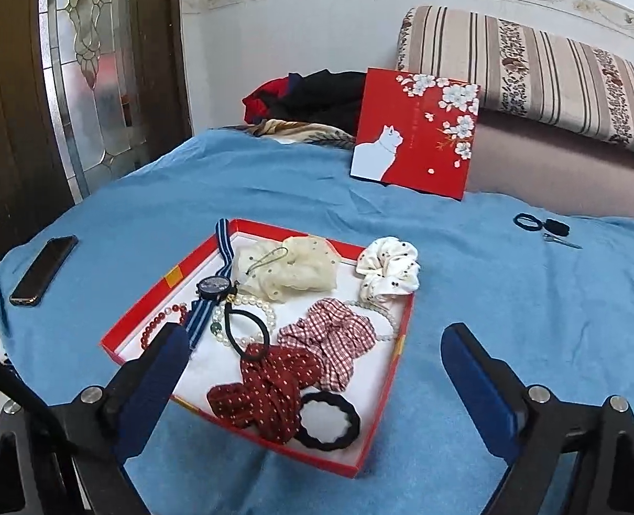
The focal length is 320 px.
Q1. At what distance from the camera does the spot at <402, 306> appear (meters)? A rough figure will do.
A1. 0.35 metres

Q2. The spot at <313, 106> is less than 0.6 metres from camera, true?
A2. no

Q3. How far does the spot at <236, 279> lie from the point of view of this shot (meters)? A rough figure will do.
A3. 0.35 metres

